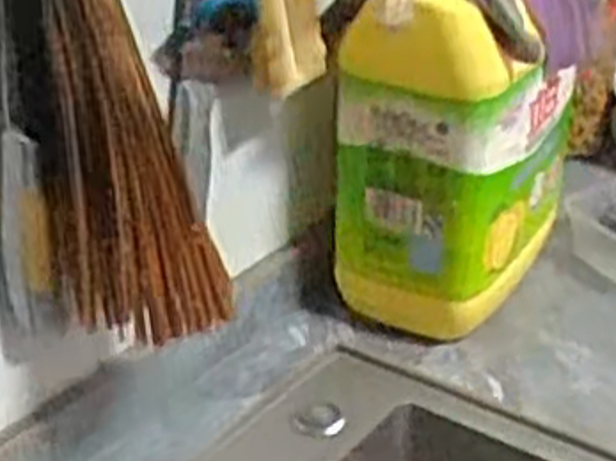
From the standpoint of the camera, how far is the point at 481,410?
2.685ft

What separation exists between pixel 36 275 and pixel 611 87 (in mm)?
638

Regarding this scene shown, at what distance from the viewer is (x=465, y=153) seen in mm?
802

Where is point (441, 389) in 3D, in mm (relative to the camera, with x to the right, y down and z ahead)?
(94, 113, 837)

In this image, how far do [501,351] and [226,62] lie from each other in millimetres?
302

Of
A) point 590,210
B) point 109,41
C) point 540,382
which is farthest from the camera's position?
point 590,210

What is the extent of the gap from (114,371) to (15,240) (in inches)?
5.46

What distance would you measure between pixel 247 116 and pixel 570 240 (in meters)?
0.328

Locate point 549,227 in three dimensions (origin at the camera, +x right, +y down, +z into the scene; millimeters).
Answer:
(204, -3, 991)

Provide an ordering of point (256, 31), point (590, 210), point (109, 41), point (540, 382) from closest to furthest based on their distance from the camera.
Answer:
point (109, 41)
point (256, 31)
point (540, 382)
point (590, 210)

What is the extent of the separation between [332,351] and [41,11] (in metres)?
0.368

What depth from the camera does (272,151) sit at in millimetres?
848

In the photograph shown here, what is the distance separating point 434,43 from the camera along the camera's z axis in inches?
35.42

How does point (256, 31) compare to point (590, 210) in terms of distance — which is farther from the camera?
point (590, 210)

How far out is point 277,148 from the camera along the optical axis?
2.791 ft

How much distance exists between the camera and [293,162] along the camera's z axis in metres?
0.876

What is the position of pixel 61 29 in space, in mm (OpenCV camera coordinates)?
(-124, -102, 621)

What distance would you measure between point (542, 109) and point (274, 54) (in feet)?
0.686

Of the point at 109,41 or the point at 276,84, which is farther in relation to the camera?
the point at 276,84

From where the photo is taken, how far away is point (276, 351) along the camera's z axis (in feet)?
2.897

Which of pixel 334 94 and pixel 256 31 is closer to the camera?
pixel 256 31

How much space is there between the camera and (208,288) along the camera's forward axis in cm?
69.5

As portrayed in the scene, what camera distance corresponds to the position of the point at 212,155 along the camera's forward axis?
809 millimetres
